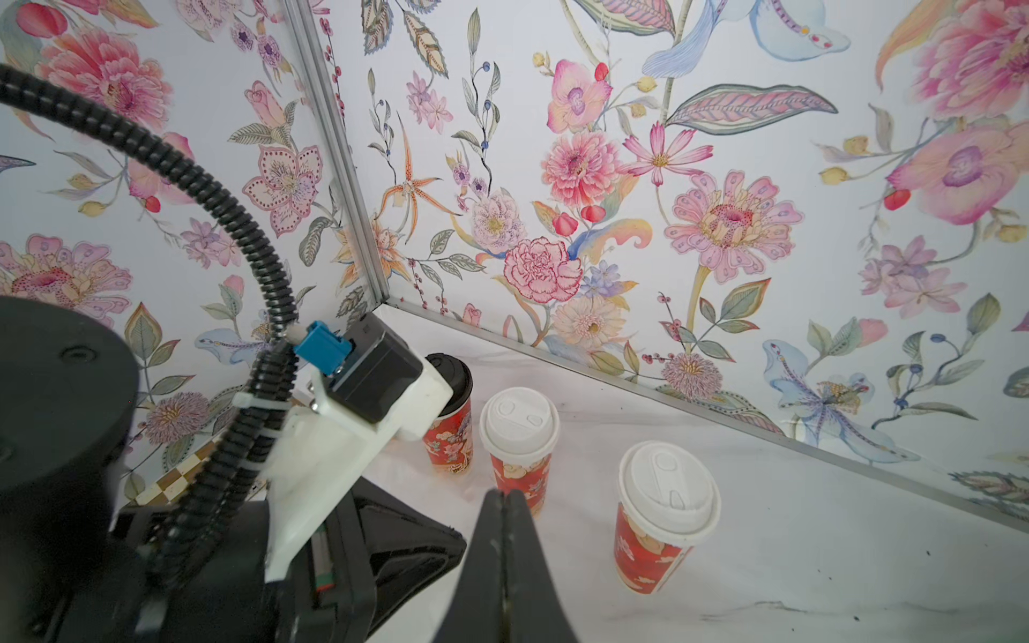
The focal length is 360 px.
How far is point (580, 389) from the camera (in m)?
0.649
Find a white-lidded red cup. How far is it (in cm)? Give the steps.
Pixel: (520, 423)
Endpoints: (482, 441), (549, 456)
Span in pixels = √((549 − 482)² + (456 − 441)²) = 69 px
Physical span ≈ 7.3 cm
Distance = focal length × physical span ÷ span in pixels = 360 × 7.3 ÷ 69 = 38.1 cm
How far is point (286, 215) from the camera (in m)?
0.702
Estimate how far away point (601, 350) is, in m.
0.694
